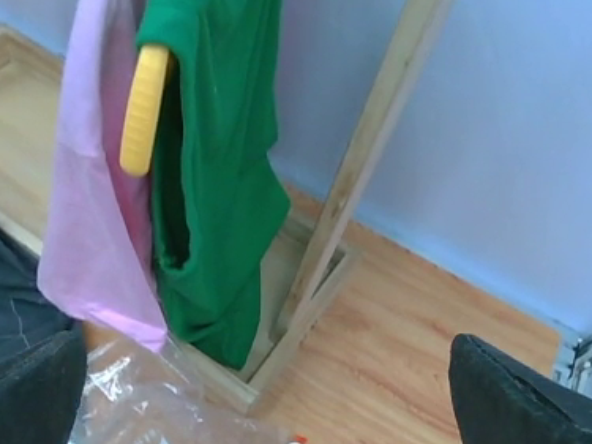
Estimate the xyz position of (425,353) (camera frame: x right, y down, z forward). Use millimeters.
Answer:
(156, 159, 734)

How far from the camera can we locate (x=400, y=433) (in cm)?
66.5

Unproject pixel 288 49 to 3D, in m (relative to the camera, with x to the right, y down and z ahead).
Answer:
(-0.009, -0.197, 0.724)

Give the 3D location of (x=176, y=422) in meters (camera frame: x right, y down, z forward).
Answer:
(-0.101, 0.168, 0.503)

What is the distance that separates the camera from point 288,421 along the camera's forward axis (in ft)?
2.123

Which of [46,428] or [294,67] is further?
[294,67]

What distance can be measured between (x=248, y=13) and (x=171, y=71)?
106 millimetres

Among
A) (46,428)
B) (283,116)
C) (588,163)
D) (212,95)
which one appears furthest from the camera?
(283,116)

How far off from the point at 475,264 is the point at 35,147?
590 mm

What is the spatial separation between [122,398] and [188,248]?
221mm

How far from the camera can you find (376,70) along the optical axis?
27.10 inches

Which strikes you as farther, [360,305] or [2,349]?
[360,305]

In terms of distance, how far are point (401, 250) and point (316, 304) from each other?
182 mm

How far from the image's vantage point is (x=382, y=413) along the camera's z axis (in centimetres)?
67.5

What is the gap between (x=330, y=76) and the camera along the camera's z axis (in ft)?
2.372

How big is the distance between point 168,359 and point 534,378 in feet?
1.775

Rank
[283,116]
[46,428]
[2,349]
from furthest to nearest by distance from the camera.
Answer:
[283,116] > [2,349] > [46,428]

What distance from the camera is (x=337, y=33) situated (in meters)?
0.680

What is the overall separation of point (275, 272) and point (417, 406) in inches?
9.03

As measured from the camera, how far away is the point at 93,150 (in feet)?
1.094

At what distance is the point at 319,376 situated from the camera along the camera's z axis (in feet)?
2.249

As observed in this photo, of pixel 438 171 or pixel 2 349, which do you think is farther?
pixel 438 171

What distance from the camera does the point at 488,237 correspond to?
30.83 inches
